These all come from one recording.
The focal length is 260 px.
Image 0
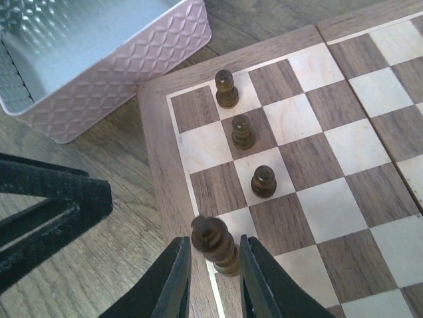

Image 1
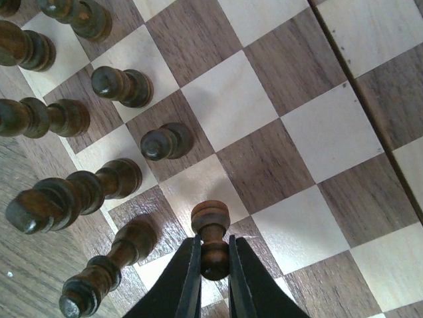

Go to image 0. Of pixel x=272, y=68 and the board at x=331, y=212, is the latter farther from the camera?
no
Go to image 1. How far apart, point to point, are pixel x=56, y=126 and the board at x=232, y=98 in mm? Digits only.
72
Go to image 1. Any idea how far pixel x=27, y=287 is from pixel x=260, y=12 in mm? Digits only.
211
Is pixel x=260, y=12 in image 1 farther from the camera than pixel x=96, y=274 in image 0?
no
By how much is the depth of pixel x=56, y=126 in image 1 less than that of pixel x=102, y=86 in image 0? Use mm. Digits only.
96
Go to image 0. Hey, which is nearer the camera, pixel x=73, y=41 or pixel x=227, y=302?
pixel x=227, y=302
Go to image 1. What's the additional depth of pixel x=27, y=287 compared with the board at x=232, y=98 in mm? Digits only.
64
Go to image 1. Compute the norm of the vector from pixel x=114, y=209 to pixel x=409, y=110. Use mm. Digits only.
129
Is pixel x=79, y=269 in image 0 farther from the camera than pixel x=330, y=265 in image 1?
yes
